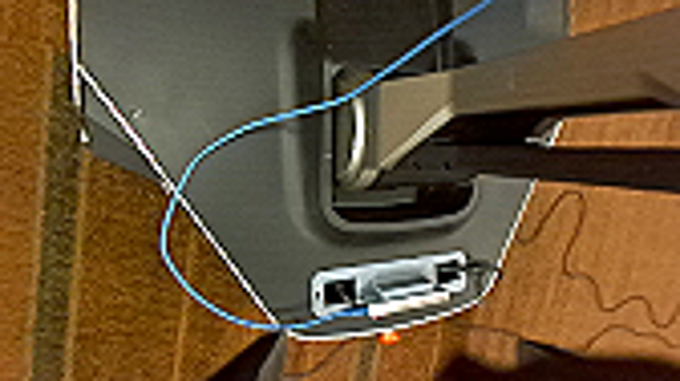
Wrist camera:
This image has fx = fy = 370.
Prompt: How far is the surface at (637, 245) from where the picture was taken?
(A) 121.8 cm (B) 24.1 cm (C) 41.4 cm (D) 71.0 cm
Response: (A) 121.8 cm

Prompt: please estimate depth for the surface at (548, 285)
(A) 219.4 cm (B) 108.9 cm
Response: (B) 108.9 cm

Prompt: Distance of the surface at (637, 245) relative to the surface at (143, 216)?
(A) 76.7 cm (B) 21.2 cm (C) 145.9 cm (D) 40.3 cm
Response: (C) 145.9 cm

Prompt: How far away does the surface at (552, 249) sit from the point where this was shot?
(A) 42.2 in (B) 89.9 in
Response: (A) 42.2 in

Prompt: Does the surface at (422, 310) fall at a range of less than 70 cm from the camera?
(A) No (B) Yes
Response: (B) Yes

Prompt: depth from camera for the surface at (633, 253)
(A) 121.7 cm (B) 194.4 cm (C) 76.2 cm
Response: (A) 121.7 cm

